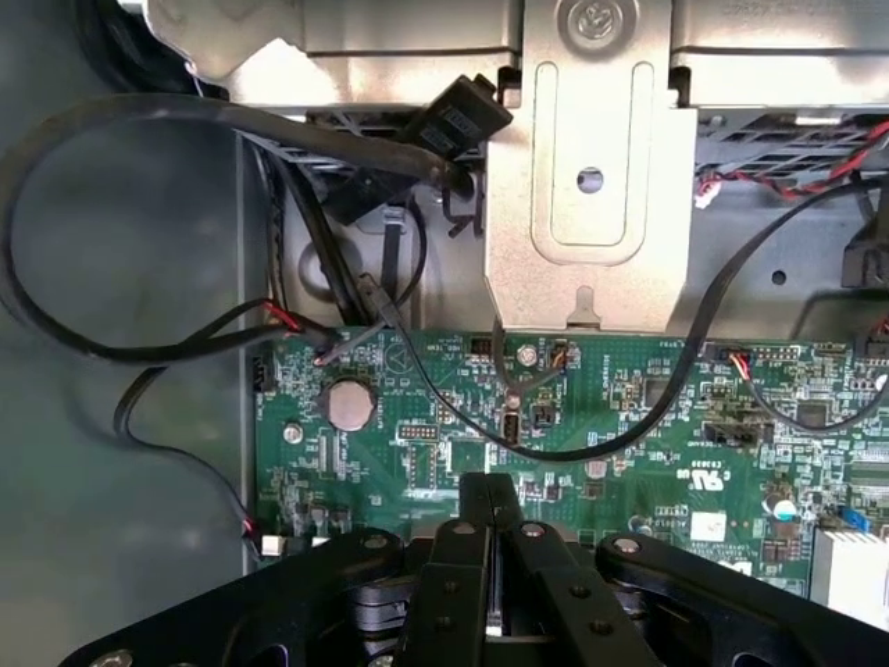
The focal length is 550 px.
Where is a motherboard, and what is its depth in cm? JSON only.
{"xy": [638, 417], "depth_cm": 21.6}
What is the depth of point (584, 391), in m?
0.22
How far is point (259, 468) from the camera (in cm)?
23.2
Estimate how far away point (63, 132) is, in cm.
10.0
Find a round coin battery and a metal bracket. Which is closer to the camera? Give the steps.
Round coin battery: at (347, 406), depth ≈ 22.0 cm
Metal bracket: at (592, 182), depth ≈ 12.9 cm
Depths: 12.9 < 22.0
Closer: metal bracket
